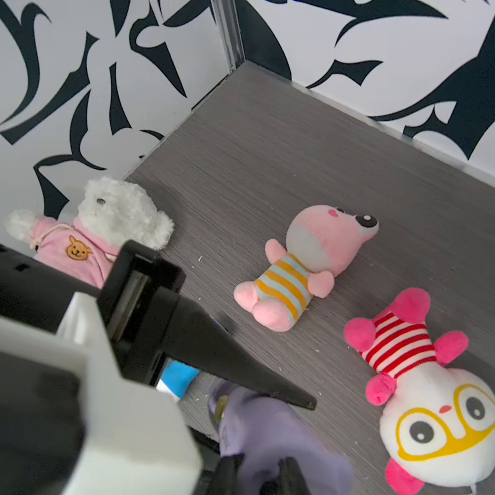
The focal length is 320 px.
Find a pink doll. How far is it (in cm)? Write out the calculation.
Position in the image: (327, 235)
Edge pixels: (256, 320), (343, 211)
Apparent size = √((343 - 256)² + (320 - 211)²) = 139 px
Actual size ≈ 17.7 cm
Distance = focal length × actual size / apparent size = 320 × 17.7 / 139 = 40.7 cm
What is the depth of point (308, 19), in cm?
53.2
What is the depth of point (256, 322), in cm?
47.5
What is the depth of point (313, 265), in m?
0.415
